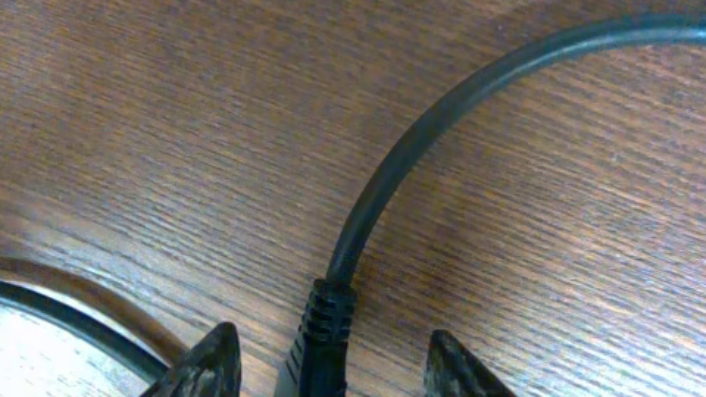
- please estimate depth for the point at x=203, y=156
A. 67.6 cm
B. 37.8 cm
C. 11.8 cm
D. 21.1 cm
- C
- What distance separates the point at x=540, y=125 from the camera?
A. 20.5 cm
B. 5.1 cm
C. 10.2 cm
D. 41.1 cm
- C
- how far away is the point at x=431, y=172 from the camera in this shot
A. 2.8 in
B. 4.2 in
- B
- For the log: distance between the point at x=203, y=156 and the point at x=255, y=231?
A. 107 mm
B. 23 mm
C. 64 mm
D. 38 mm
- B
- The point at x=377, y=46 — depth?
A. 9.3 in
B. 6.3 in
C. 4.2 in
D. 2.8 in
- C
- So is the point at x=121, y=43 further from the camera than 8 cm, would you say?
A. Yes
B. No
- A
